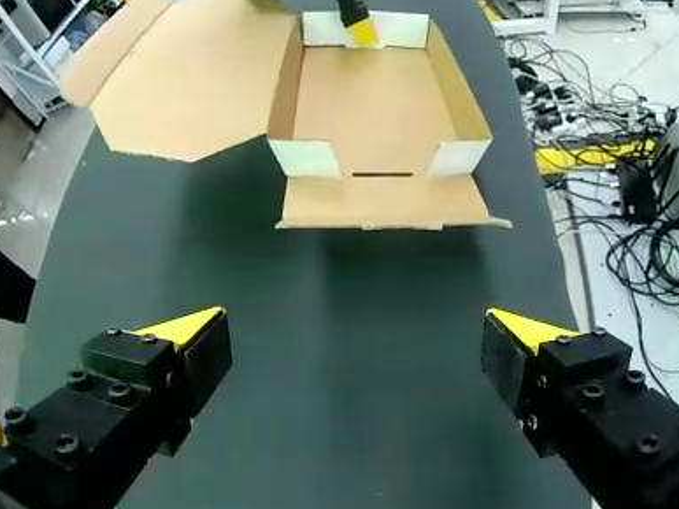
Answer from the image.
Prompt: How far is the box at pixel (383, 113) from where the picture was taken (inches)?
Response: 11.7 inches

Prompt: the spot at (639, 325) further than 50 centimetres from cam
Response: yes

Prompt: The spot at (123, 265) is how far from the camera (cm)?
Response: 39.6 centimetres

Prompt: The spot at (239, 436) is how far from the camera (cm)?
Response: 28.7 centimetres

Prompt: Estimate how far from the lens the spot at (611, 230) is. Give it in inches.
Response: 33.3 inches

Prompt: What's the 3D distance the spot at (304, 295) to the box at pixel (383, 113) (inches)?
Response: 6.8 inches

